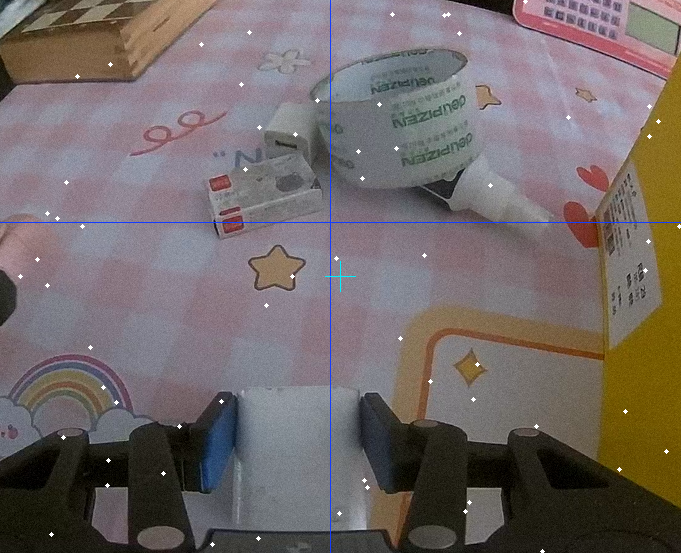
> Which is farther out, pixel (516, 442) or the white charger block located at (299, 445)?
The white charger block located at (299, 445)
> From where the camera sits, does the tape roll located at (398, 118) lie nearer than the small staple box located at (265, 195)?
Yes
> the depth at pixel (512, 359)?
Around 19.3 centimeters
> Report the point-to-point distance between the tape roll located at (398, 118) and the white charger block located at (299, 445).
Around 13.8 centimeters
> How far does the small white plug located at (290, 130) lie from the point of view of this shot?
Around 23.4 centimeters
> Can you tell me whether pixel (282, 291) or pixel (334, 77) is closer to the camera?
Pixel (282, 291)
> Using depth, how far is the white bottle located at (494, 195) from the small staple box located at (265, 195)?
Around 11.2 centimeters
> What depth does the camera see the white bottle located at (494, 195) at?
Around 21.6 centimeters
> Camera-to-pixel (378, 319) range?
Around 20.2 centimeters
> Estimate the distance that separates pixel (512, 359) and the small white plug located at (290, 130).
Around 15.8 centimeters
